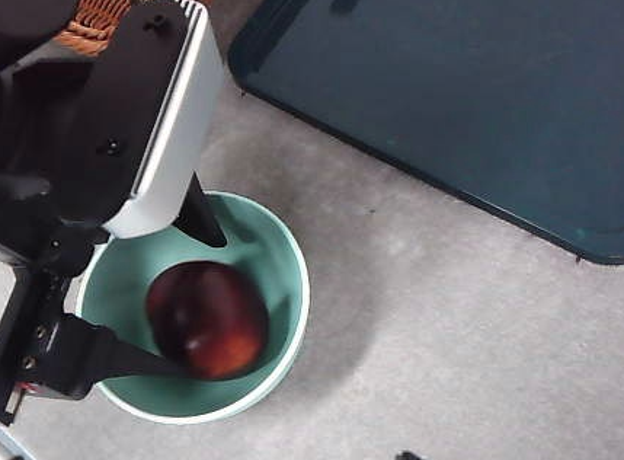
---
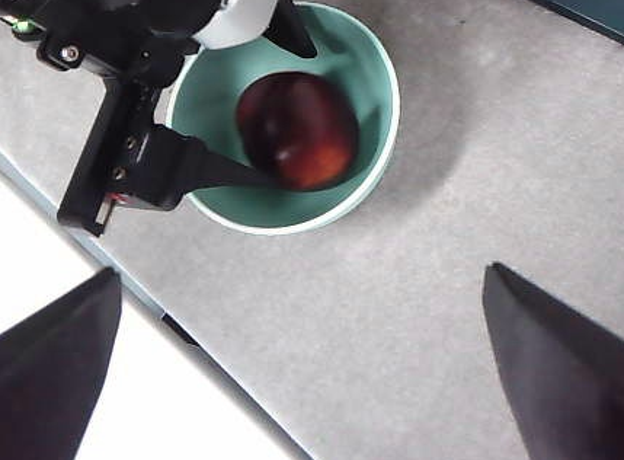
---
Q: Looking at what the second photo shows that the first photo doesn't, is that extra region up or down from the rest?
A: down
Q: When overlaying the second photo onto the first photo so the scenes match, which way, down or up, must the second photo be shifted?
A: down
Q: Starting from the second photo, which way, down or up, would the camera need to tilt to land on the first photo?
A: up
